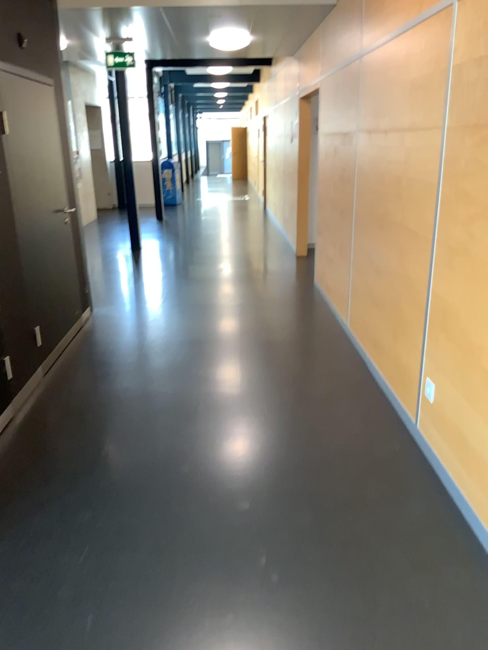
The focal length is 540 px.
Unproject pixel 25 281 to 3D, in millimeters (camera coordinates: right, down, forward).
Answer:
(-1378, -228, 3408)

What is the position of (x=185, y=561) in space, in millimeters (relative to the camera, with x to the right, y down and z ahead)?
(-222, 942, 2082)

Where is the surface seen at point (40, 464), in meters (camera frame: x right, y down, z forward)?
(-1.03, 0.75, 2.74)

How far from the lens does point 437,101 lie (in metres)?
2.38

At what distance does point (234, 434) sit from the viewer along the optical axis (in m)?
2.99

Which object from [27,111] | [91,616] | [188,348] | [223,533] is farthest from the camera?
[188,348]

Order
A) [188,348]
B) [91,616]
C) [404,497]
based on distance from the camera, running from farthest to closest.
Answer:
1. [188,348]
2. [404,497]
3. [91,616]

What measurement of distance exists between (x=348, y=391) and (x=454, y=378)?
1157 mm

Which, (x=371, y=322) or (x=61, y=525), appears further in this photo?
(x=371, y=322)

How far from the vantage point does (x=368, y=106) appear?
3.56 m

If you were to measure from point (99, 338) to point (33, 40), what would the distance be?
2.25 metres

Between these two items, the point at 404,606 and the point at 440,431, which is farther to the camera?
the point at 440,431

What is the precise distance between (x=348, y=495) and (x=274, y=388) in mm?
1177

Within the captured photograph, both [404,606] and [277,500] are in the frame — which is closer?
[404,606]

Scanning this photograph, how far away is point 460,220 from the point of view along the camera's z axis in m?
2.26

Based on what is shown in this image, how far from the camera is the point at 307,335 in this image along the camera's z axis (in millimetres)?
4516

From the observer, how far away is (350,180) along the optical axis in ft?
13.5

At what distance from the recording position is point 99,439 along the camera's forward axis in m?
2.96

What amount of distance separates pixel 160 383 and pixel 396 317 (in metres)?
1.62

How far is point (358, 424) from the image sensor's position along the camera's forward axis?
307cm

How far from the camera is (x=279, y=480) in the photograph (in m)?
2.58

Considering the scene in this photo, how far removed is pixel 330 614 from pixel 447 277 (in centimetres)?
146

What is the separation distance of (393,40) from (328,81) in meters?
2.02
